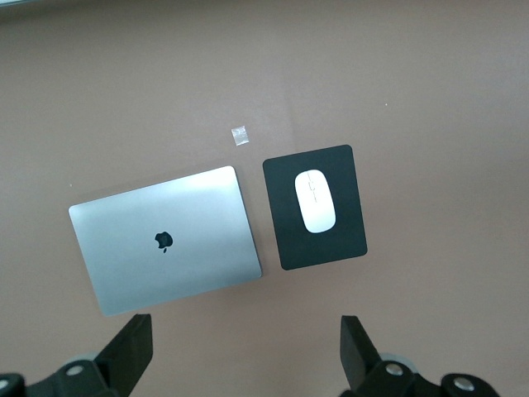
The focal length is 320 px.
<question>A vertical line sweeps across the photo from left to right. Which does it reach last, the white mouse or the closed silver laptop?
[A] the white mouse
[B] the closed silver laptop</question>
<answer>[A] the white mouse</answer>
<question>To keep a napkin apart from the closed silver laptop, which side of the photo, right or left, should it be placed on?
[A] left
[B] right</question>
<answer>[B] right</answer>
